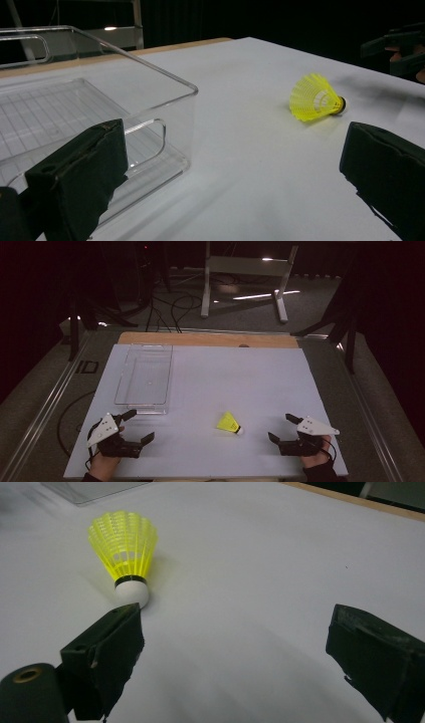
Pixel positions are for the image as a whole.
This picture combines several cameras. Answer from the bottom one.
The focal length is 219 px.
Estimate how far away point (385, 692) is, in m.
0.064
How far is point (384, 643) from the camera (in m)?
0.063
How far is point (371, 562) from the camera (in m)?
0.240
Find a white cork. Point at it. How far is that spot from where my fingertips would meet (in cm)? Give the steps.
Where the fingertips would meet: at (229, 614), depth ≈ 11.2 cm
White cork: at (134, 591), depth ≈ 17.9 cm
Ahead = object depth - fingertip depth = 17.9 - 11.2 = 6.7 cm
Right of the fingertips ≈ -7.3 cm
Down from the fingertips ≈ -1.5 cm
Distance = sqrt(ahead^2 + right^2 + down^2) = sqrt(6.7^2 + (-7.3)^2 + (-1.5)^2) = 10.0 cm
